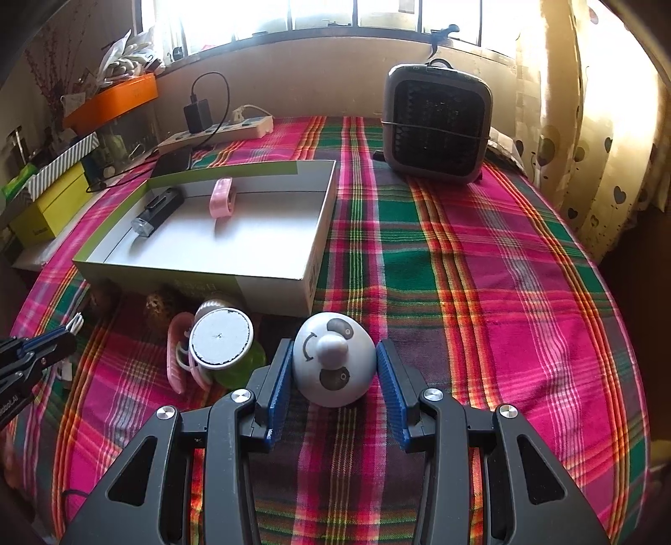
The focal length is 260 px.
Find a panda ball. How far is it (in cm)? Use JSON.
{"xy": [334, 351], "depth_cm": 10.3}
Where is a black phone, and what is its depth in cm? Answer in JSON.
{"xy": [175, 161], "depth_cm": 34.0}
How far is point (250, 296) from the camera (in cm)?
14.2
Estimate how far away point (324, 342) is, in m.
0.105
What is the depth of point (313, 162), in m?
0.222
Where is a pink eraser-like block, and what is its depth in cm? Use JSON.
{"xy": [222, 201], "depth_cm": 21.2}
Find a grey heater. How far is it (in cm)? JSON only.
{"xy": [436, 116], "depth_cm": 20.8}
